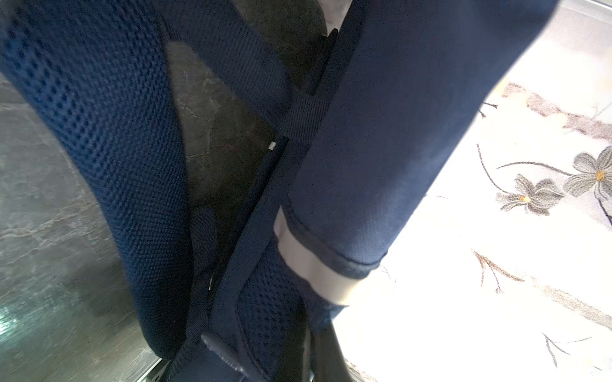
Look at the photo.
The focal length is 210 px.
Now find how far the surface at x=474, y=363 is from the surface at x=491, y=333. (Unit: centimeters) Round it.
10 centimeters
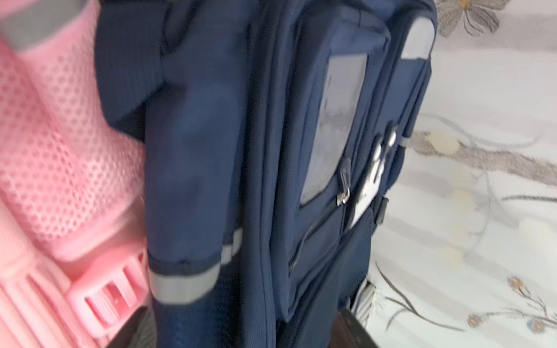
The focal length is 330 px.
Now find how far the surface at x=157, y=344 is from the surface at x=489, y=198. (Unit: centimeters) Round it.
58 centimeters
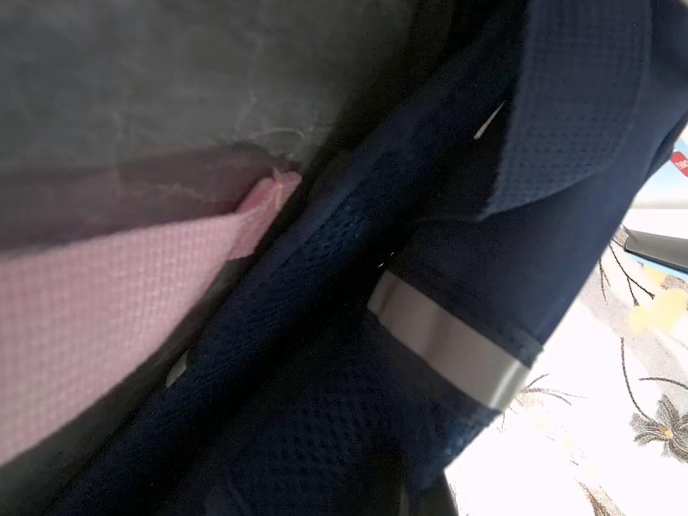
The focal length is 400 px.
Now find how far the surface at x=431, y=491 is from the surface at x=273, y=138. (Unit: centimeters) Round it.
7 centimeters
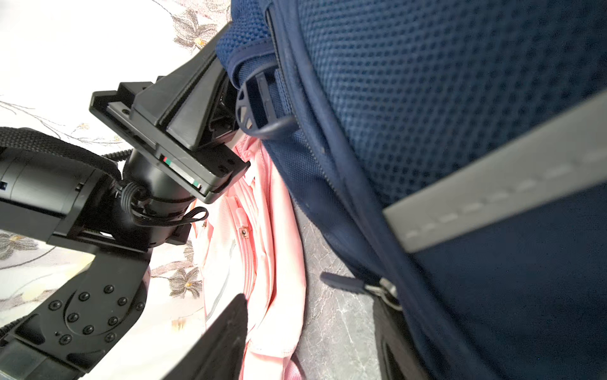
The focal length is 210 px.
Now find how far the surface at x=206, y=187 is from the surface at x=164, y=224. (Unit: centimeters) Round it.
7 centimeters
